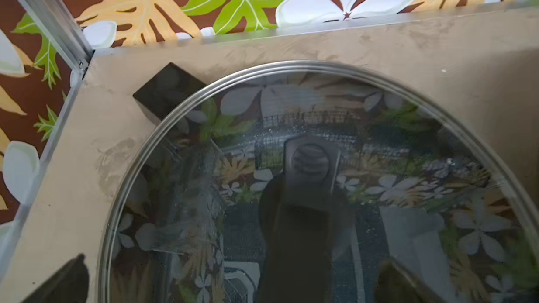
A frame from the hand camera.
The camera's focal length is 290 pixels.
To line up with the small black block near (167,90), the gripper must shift left.
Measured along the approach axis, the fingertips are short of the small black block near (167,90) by 0.28 metres.
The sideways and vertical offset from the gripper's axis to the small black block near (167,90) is 0.09 metres to the left and 0.06 metres down.
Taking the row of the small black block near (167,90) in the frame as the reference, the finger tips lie below it.
